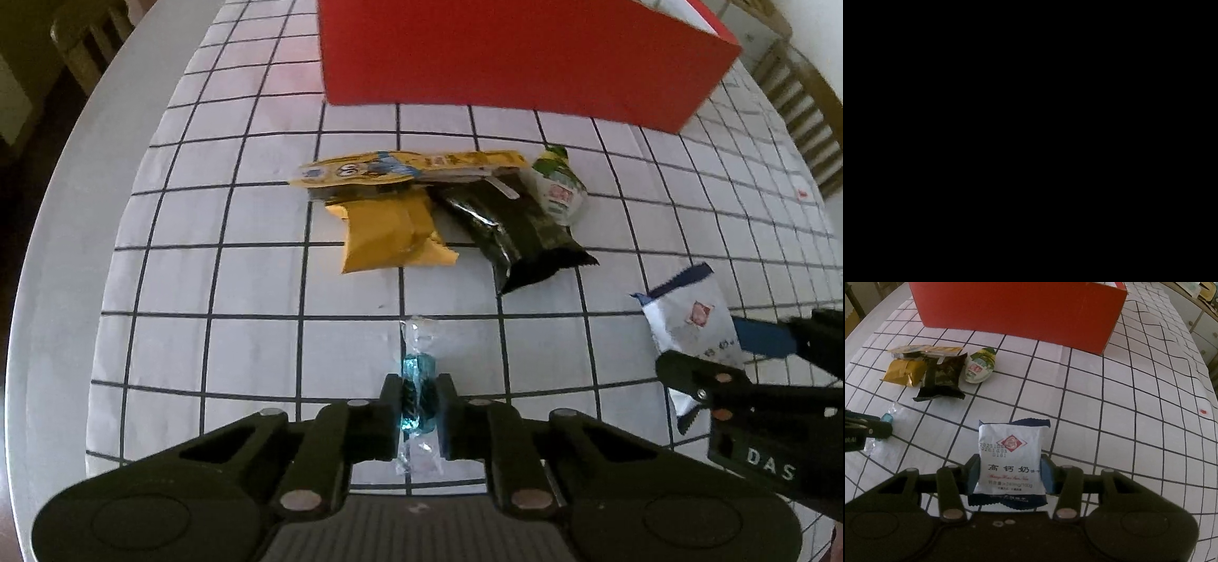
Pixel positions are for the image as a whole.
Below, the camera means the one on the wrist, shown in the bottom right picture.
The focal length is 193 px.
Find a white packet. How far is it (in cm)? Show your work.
Location: (1011, 459)
Endpoints: (1006, 506), (1009, 422)
Span in pixels = sqrt((1009 - 1006)**2 + (506 - 422)**2) = 84 px
True span ~ 6.2 cm
Depth = focal length * true span / span in pixels = 193 * 6.2 / 84 = 14.2 cm
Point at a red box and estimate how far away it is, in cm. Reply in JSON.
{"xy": [1014, 298], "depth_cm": 19.6}
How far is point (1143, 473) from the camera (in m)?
0.17
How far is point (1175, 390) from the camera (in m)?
0.22
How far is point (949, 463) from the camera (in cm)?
17.7
